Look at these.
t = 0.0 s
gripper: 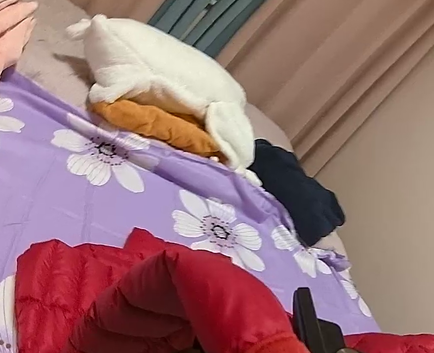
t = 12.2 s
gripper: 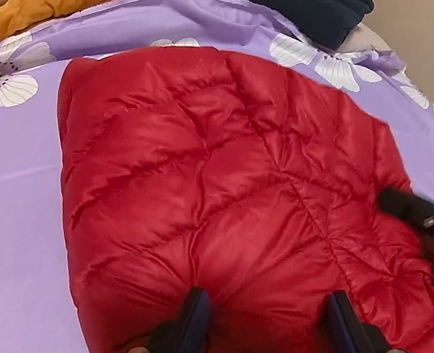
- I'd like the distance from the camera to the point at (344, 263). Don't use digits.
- One hundred twenty-seven millimetres.
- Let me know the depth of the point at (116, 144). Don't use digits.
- One hundred fifty-nine millimetres.
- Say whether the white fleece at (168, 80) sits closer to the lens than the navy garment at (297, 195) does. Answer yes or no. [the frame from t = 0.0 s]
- Yes.
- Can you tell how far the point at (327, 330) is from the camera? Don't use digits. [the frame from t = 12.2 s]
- One hundred two millimetres.
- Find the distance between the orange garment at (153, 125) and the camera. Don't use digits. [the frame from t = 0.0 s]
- Six hundred sixty-two millimetres.
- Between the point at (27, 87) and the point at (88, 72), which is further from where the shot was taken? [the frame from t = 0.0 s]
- The point at (88, 72).
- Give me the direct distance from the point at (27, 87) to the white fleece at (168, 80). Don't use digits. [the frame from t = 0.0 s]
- Three hundred twenty-six millimetres.
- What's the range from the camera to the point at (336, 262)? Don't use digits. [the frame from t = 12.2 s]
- One hundred twenty-five millimetres.
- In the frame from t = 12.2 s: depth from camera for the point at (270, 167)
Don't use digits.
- One hundred fifty-three millimetres.
